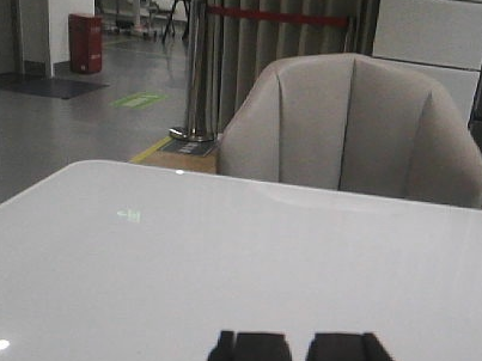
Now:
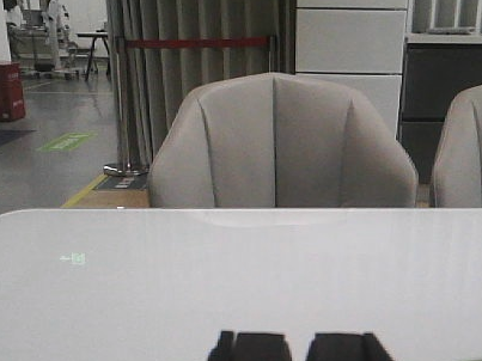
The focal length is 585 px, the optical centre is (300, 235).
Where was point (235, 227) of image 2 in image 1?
[299, 205]
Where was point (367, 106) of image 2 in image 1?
[446, 100]
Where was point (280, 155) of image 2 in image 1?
[349, 139]
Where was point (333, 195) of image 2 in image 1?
[397, 186]
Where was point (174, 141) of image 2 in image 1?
[247, 112]
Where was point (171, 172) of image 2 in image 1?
[242, 142]
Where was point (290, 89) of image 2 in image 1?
[369, 72]
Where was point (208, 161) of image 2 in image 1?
[278, 136]
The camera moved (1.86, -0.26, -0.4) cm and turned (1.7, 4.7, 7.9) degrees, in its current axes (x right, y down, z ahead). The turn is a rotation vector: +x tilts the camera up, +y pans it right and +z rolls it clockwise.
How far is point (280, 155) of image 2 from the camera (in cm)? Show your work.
Same point in image 1: (349, 139)
Lens distortion: small
Corrected for the turn = (349, 139) rotated by (-1.7, -4.7, -7.9) degrees = (289, 154)
Shift in x = 289 - 280 = 9 px, too small to triangulate
Estimated depth ~ 119.0 cm
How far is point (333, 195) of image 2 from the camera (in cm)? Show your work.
Same point in image 1: (397, 186)
Lens distortion: small
Corrected for the turn = (397, 186) rotated by (-1.7, -4.7, -7.9) degrees = (342, 194)
Shift in x = 342 - 333 = 9 px, too small to triangulate
Estimated depth ~ 116.8 cm
